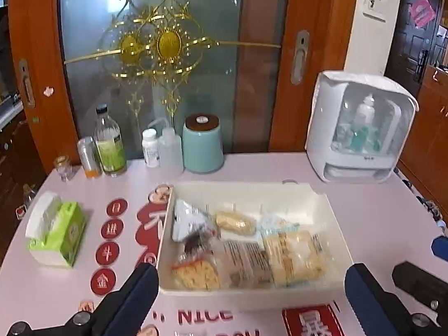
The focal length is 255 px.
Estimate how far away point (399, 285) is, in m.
0.133
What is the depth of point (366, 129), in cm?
60.7
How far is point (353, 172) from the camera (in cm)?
66.4
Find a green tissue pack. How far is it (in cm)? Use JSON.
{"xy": [58, 233], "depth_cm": 39.5}
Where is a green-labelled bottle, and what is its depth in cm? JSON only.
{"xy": [109, 141], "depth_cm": 56.7}
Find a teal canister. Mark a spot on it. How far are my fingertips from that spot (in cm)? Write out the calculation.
Where the fingertips would meet: at (248, 263), depth ~ 13.1 cm
Teal canister: at (203, 145), depth ~ 61.9 cm
Ahead = object depth - fingertip depth = 61.9 - 13.1 = 48.8 cm
Right of the fingertips ~ -11.2 cm
Down from the fingertips ~ -16.4 cm
Straight-line distance = sqrt(ahead**2 + right**2 + down**2) = sqrt(48.8**2 + (-11.2)**2 + (-16.4)**2) = 52.7 cm
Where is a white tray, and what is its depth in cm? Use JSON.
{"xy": [250, 191], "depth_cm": 53.1}
